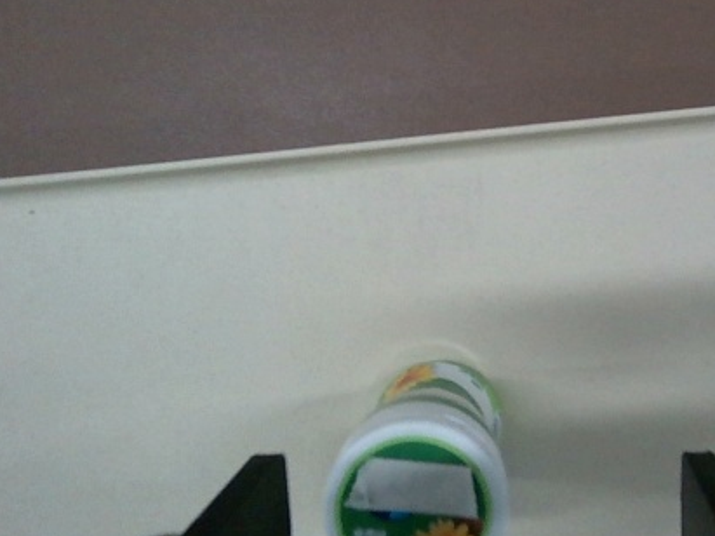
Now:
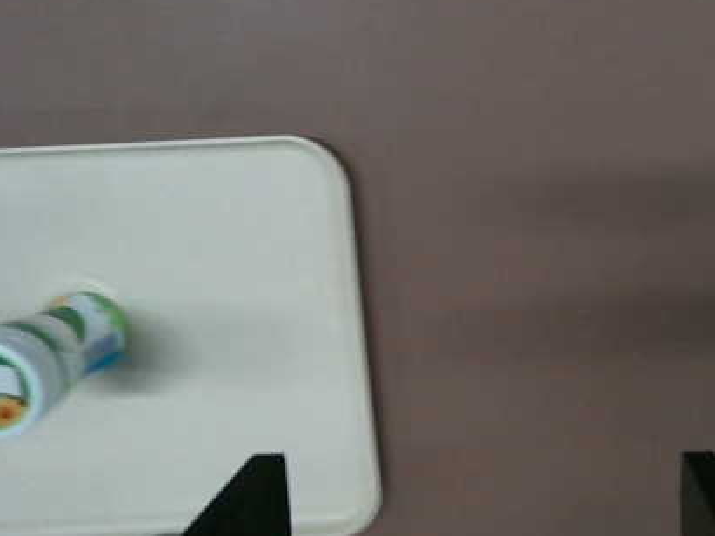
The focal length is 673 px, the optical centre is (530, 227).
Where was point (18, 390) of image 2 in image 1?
[473, 507]
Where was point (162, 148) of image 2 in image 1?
[569, 138]
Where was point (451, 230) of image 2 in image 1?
out of view
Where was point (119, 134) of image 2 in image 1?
[507, 122]
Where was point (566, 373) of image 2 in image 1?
out of view
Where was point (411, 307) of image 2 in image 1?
out of view
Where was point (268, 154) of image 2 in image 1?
out of view
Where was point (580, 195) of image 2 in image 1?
out of view
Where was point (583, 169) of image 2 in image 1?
out of view
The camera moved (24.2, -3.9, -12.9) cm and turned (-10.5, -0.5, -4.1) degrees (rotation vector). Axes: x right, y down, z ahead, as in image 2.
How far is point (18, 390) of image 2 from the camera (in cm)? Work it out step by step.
Same point in image 1: (473, 507)
Lens distortion: small
Without the rotation = (473, 507) rotated by (10.5, 0.5, 4.1) degrees = (467, 367)
Parallax in x = 467 − 18 = 449 px
Pixels from centre = 467 − 530 = -63 px
Depth = (focal length × move right − pixels from centre × move ahead) ÷ parallax = (673 × 24.2 − (-63) × (-12.9)) ÷ 449 = (16286.6 − 812.7) ÷ 449 = 15473.9 ÷ 449 = 34.5 cm
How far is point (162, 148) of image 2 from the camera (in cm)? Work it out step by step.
Same point in image 1: (569, 138)
Lens distortion: small
Without the rotation = (569, 138) rotated by (10.5, 0.5, 4.1) degrees = (588, 11)
Parallax in x = 588 − 162 = 426 px
Pixels from centre = 588 − 530 = 58 px
Depth = (focal length × move right − pixels from centre × move ahead) ÷ parallax = (673 × 24.2 − 58 × (-12.9)) ÷ 426 = (16286.6 − (-748.2)) ÷ 426 = 17034.8 ÷ 426 = 40.0 cm
